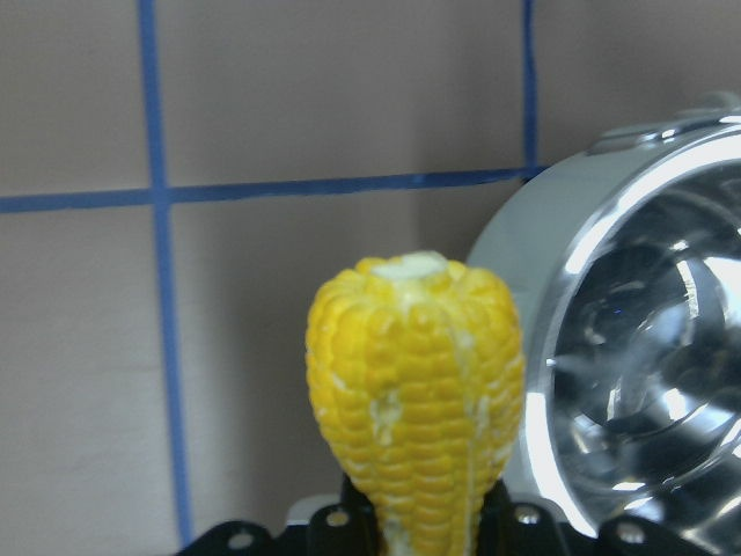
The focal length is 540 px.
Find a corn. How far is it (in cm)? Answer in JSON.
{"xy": [415, 352], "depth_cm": 11.0}
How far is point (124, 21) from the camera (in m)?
0.338
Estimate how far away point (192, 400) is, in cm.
36.4
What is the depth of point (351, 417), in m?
0.114
